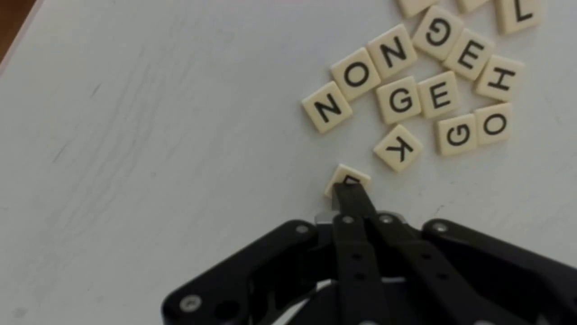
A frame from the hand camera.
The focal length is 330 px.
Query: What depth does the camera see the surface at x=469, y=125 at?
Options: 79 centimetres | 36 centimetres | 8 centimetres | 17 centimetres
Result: 17 centimetres
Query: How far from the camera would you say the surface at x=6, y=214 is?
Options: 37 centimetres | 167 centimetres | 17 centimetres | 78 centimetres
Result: 17 centimetres
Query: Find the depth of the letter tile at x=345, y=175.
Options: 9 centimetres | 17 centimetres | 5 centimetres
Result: 17 centimetres
